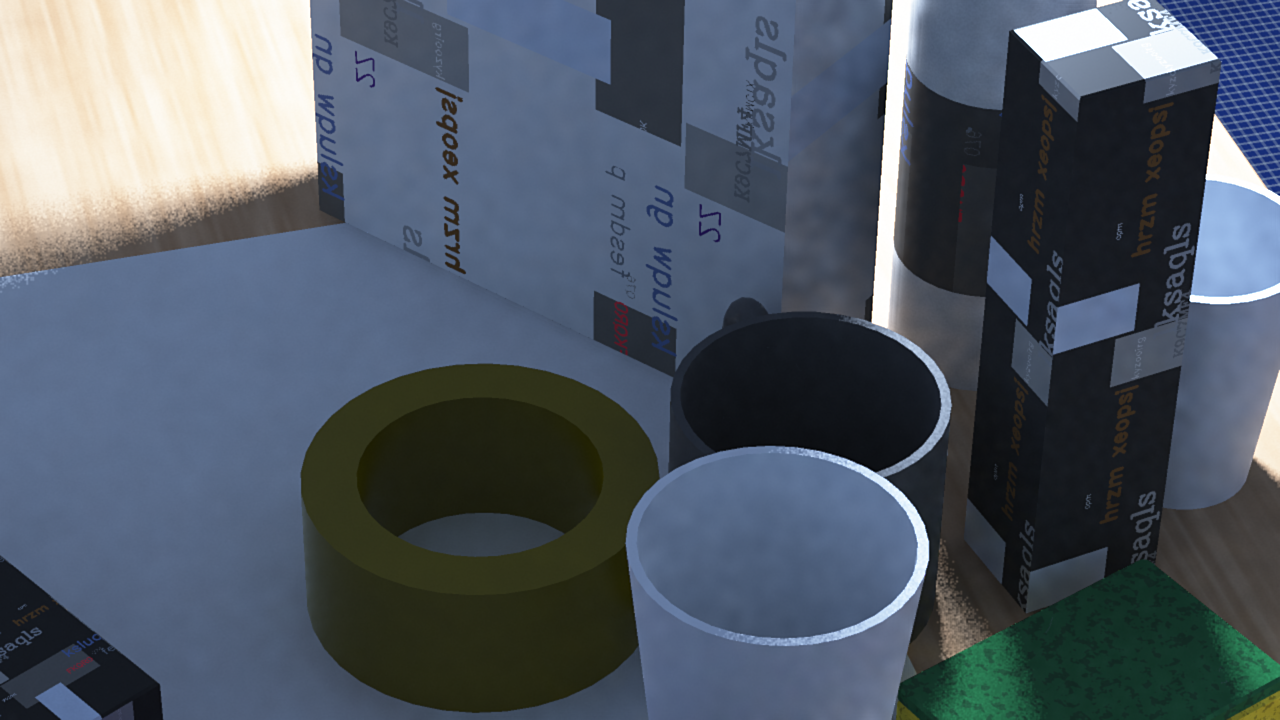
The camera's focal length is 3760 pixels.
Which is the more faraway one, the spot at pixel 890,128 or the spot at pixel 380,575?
The spot at pixel 890,128.
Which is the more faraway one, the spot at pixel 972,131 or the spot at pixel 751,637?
The spot at pixel 972,131.
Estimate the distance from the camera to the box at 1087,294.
110.8 centimeters.
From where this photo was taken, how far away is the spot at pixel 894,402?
117.9 centimeters.
